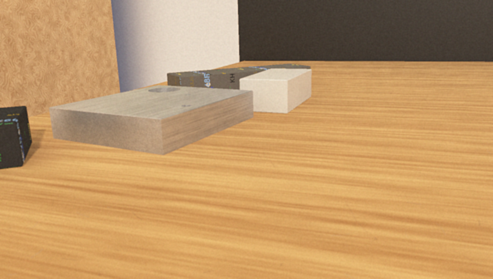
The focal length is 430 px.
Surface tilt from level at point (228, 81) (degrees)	90
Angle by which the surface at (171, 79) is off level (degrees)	90
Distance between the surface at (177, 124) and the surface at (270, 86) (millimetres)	134
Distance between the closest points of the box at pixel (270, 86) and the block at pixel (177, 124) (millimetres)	19
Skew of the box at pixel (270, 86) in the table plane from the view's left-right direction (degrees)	69
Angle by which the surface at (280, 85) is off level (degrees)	90
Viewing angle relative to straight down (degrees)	75
